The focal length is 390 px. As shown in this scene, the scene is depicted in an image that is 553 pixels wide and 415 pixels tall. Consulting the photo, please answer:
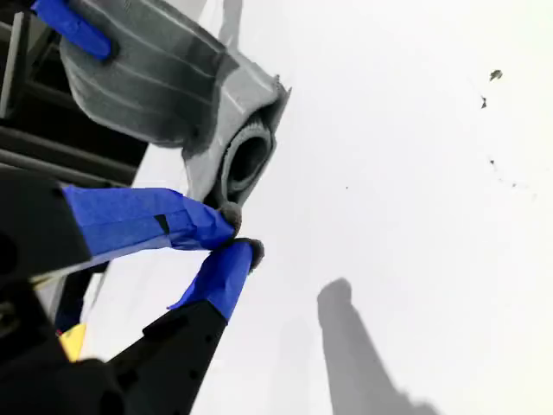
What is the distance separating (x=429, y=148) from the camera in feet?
0.443

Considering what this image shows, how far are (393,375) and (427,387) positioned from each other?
0.040 ft

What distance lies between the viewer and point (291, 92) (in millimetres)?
238

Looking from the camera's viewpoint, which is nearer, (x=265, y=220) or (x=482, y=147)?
(x=482, y=147)

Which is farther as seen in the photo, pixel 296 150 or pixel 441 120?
pixel 296 150

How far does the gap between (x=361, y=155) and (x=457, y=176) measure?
0.048 meters

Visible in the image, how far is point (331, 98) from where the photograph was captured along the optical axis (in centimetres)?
19.6

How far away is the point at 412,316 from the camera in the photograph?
0.120 m

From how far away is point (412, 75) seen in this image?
0.149 metres

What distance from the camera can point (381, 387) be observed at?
12.2cm

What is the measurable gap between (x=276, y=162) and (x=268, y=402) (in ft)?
0.413

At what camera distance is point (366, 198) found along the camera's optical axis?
0.152m

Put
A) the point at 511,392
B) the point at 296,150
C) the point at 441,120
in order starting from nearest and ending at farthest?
the point at 511,392 < the point at 441,120 < the point at 296,150

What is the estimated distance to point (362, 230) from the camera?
149 millimetres

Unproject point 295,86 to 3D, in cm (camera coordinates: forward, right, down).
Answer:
(23.6, 0.9, -7.3)

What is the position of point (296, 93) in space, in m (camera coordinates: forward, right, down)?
(0.230, 0.010, -0.067)

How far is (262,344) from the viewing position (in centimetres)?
18.7

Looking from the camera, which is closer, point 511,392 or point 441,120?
point 511,392

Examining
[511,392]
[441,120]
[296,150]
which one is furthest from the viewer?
[296,150]

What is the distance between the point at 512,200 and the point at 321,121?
0.354 ft

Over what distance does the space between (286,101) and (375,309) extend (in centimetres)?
14.9

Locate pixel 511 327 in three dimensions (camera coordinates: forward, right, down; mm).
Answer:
(98, 58, 30)
